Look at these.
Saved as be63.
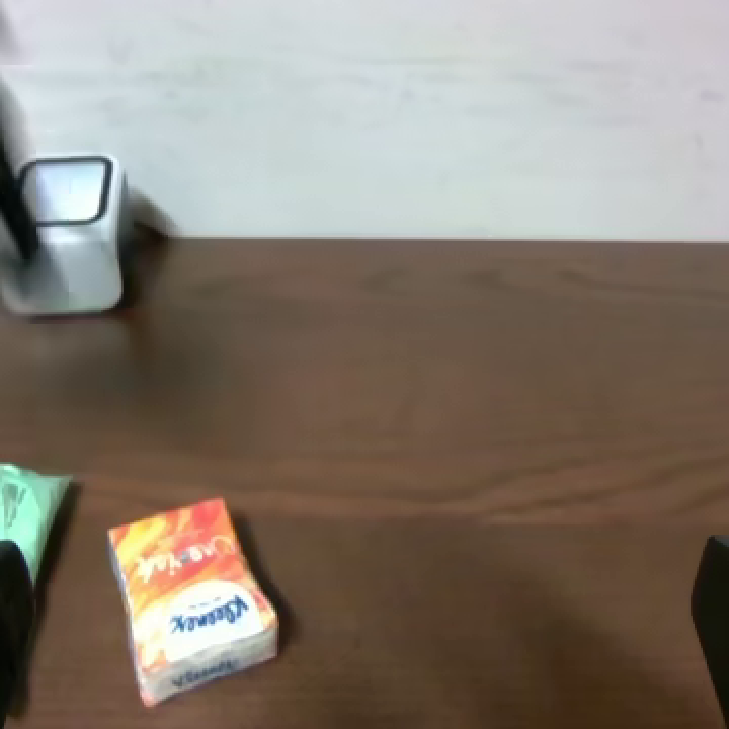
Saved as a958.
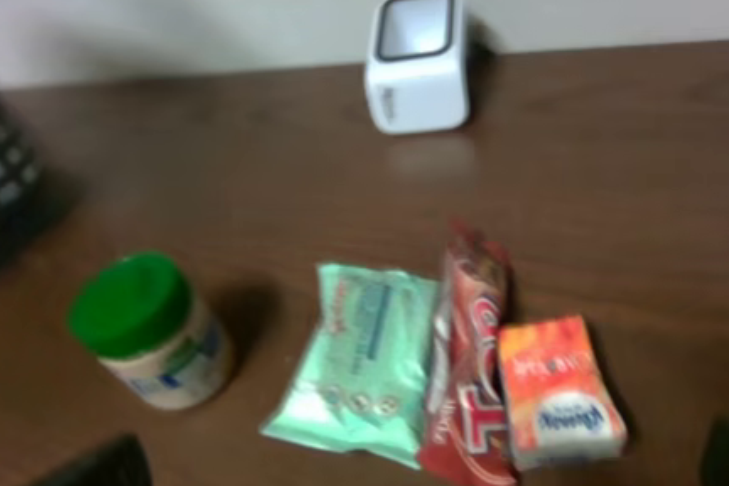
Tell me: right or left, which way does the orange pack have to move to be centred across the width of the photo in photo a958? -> Left.
